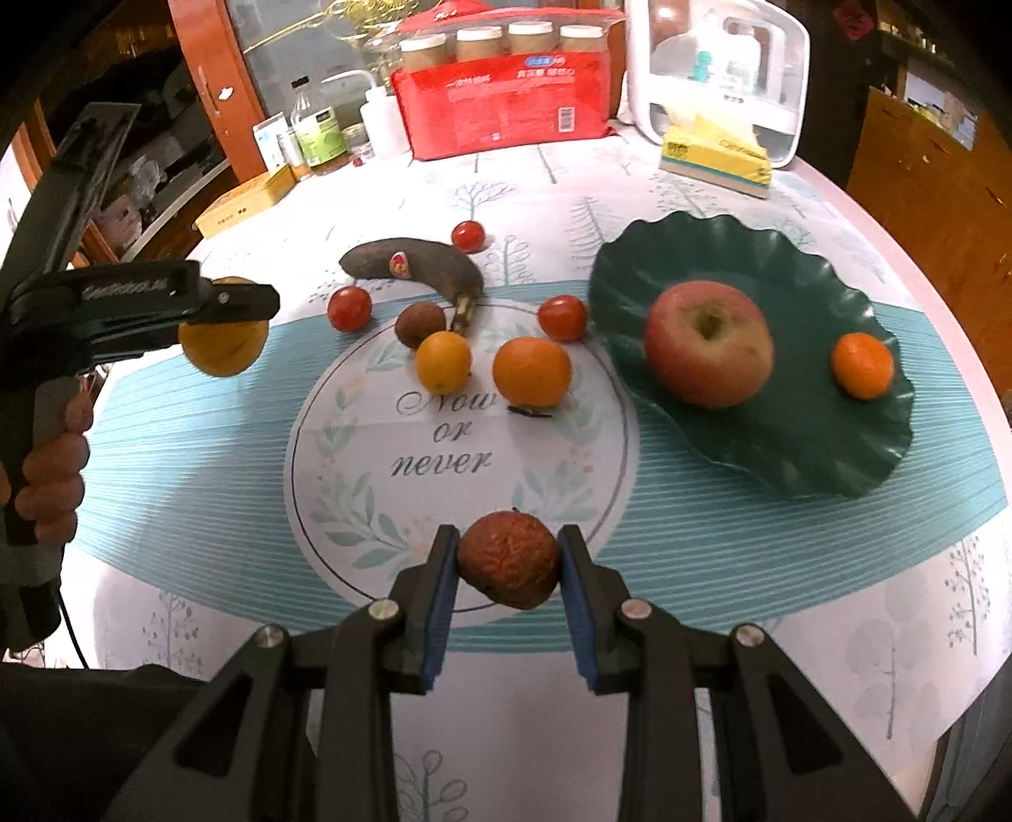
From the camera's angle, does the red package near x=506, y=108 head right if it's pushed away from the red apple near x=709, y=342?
no

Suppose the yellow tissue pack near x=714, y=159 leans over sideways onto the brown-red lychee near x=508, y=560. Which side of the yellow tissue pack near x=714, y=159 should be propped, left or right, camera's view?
left

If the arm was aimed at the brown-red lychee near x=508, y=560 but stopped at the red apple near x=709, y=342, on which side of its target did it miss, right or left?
right

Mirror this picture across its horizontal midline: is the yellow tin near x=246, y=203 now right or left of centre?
left

